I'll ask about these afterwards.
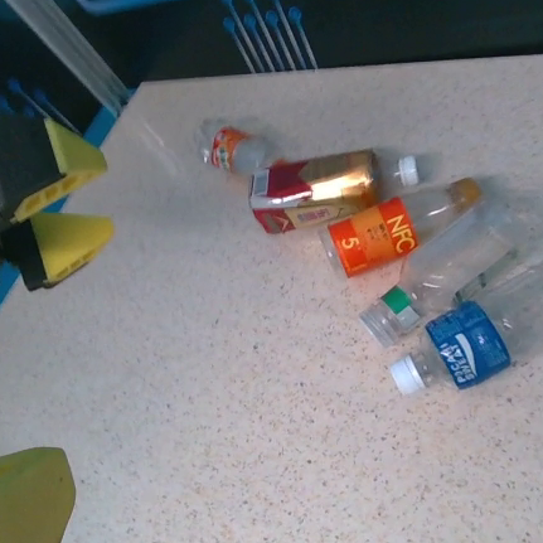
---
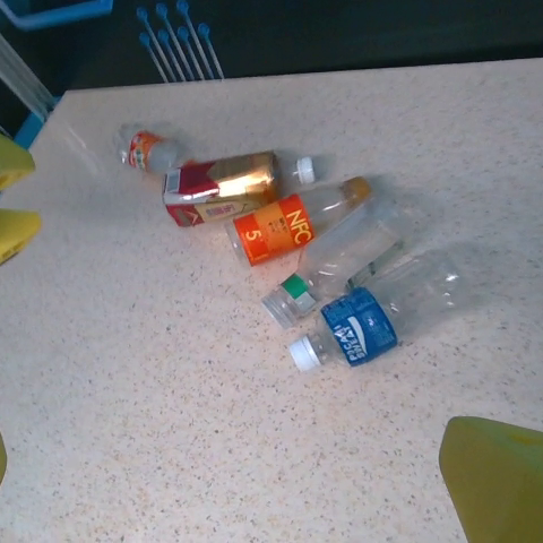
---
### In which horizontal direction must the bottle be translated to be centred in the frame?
Left

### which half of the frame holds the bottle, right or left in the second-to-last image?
Right

